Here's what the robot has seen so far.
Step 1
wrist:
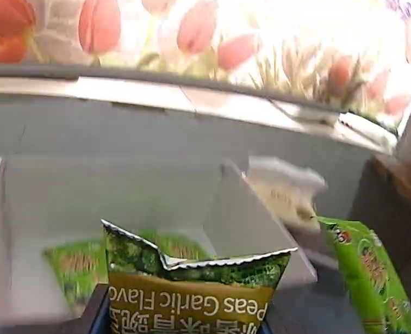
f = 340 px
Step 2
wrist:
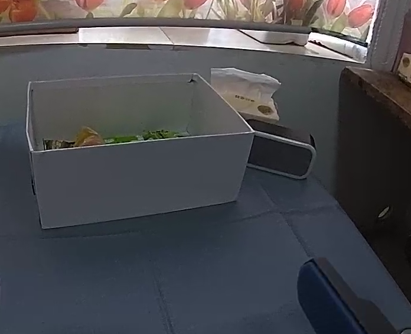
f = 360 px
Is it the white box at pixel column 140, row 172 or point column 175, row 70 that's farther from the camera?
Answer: point column 175, row 70
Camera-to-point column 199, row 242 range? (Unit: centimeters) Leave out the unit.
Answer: 46.8
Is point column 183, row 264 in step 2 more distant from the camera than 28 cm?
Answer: yes
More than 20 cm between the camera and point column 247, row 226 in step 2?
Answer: yes
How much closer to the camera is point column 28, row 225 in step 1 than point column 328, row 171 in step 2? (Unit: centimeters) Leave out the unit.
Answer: 74.7
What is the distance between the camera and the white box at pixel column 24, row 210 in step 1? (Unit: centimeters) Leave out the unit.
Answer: 35.6
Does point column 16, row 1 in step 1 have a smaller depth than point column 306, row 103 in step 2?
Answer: yes
